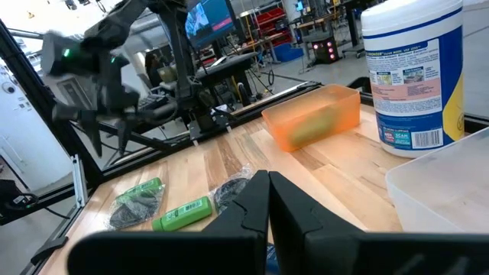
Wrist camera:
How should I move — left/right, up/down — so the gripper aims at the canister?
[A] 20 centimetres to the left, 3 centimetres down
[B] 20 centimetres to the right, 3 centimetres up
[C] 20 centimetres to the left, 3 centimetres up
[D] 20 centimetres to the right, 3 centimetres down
[B] 20 centimetres to the right, 3 centimetres up
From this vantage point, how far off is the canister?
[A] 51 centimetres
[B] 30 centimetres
[B] 30 centimetres
